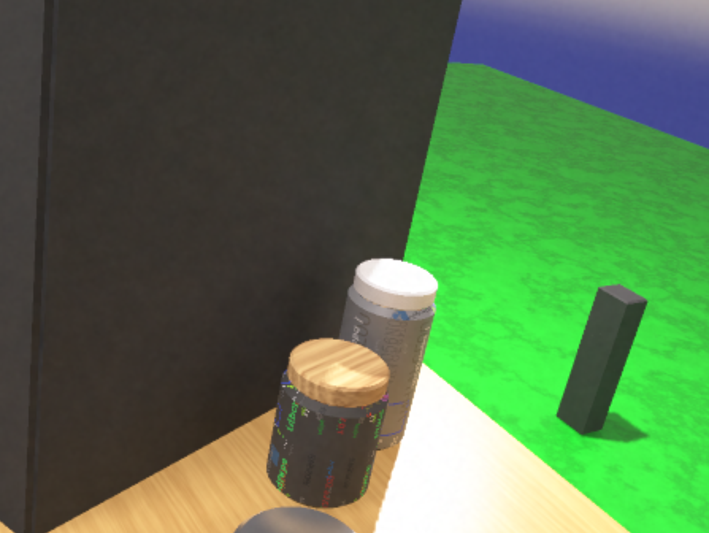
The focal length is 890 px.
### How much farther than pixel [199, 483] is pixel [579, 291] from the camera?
219.6 cm.

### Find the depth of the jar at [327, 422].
57.1 cm.

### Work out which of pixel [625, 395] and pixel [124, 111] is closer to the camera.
Pixel [124, 111].

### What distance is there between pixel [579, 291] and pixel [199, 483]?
234.1 cm.

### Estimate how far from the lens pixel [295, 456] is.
58.7 cm.

